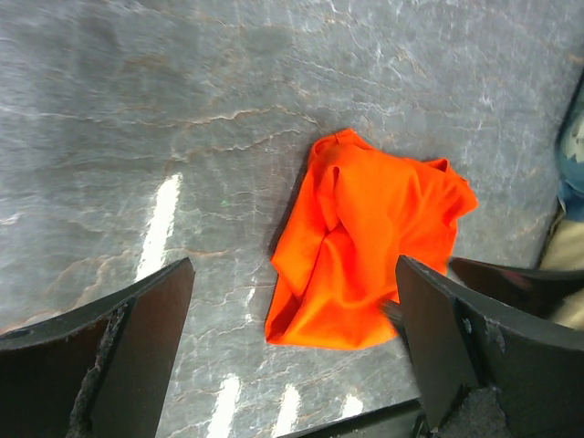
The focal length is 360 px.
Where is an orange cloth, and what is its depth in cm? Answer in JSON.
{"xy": [370, 207], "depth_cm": 27.7}
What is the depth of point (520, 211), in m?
0.56
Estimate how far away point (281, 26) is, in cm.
24.0
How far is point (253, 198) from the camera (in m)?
0.26
